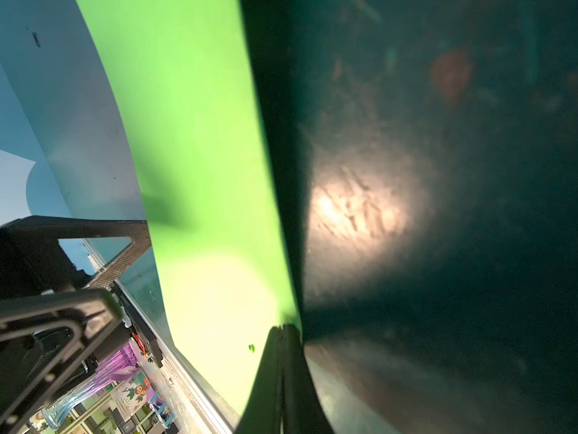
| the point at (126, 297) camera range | 38.6 cm. |
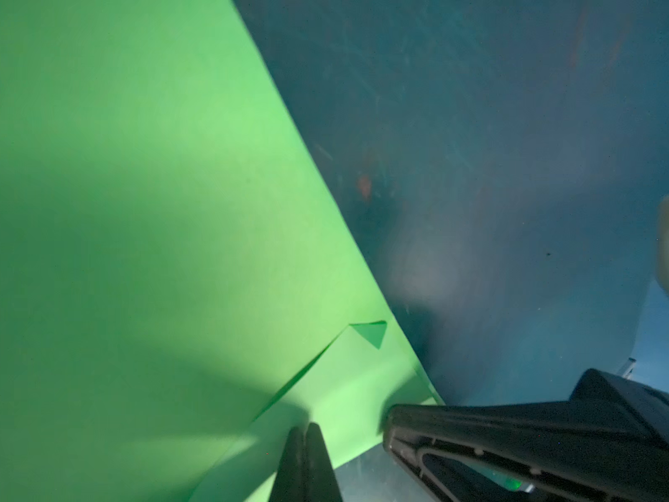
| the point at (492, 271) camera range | 14.5 cm. |
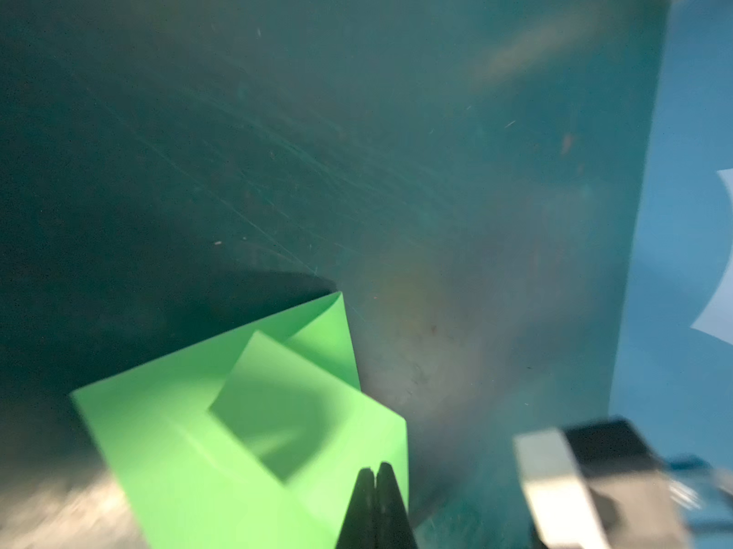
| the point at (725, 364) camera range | 40.6 cm. |
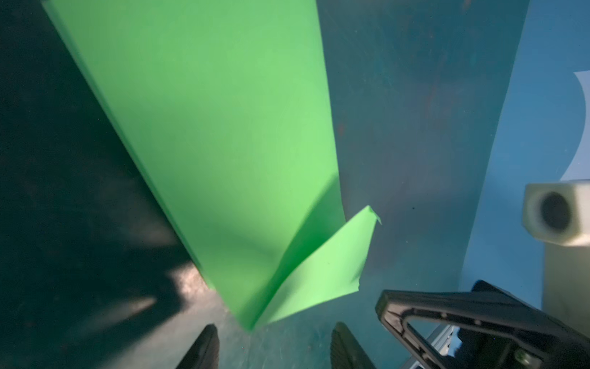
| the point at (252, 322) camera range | 13.3 cm. |
